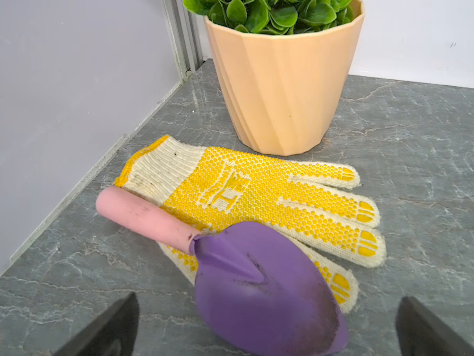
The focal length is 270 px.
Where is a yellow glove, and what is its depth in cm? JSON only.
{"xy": [246, 192], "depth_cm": 24.0}
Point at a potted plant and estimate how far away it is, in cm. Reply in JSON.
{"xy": [283, 86], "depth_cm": 21.1}
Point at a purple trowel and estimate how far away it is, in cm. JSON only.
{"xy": [266, 290], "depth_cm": 16.6}
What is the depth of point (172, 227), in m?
0.199
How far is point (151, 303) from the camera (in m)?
0.185
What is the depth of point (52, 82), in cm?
25.9
